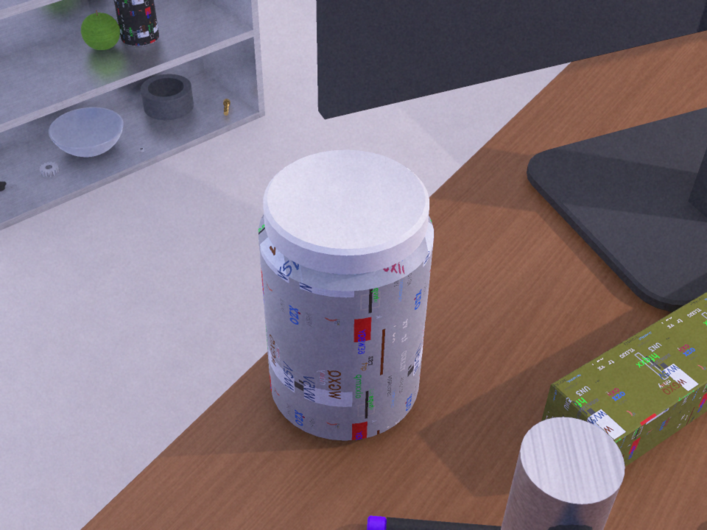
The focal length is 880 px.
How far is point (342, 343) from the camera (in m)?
0.405
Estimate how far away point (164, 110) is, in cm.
184.7
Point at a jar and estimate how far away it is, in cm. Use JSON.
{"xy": [345, 291], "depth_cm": 38.1}
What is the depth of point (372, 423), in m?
0.450
